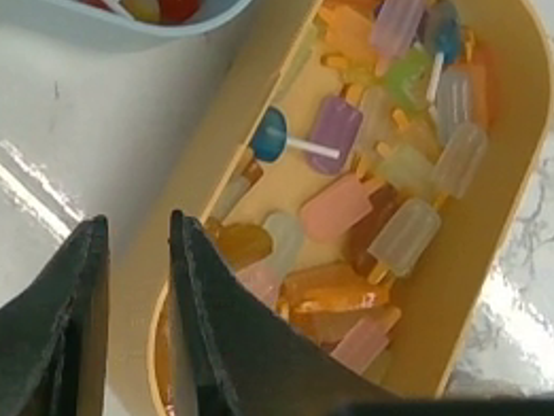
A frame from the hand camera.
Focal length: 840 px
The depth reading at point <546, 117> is 30.3 cm.
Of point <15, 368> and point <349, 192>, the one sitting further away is point <349, 192>.
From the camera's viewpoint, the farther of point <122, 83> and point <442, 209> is point <442, 209>.
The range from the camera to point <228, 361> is 8.6 cm.
